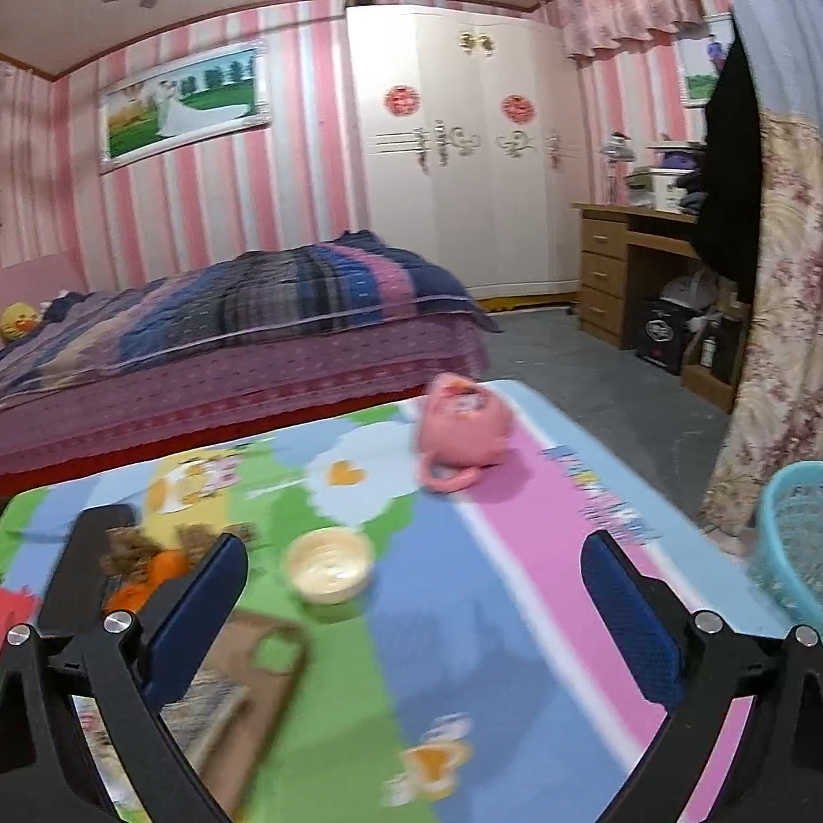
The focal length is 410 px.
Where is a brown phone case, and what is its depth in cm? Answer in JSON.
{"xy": [253, 691], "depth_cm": 19.0}
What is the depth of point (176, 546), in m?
0.299
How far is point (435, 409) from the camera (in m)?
0.335
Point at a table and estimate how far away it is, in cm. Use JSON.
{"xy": [478, 664], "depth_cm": 20.5}
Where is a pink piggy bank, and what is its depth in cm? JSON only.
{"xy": [465, 432], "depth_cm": 33.1}
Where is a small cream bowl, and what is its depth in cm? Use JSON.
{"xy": [330, 565], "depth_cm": 26.9}
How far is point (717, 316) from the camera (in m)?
1.300
